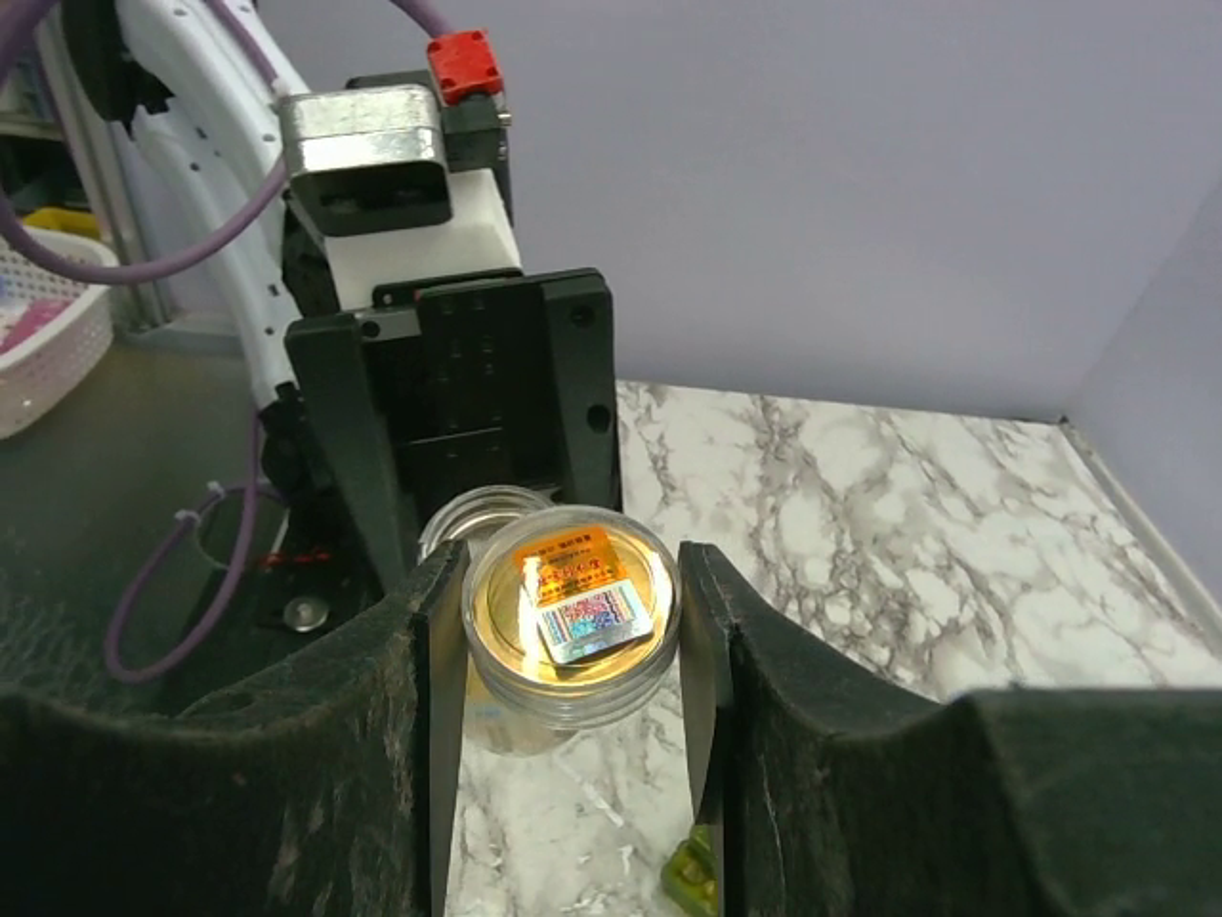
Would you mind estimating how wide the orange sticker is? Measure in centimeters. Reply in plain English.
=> Measured across, the orange sticker comes to 1.7 cm.
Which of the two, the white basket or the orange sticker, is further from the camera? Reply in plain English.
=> Between the orange sticker and the white basket, the one that lies farther from the camera is the white basket.
